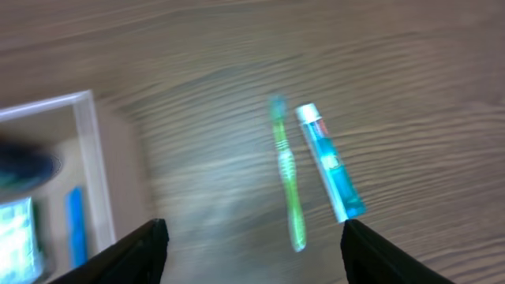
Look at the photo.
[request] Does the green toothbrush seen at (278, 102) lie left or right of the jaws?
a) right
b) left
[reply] a) right
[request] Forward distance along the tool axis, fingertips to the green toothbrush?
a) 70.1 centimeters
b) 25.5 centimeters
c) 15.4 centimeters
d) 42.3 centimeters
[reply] b) 25.5 centimeters
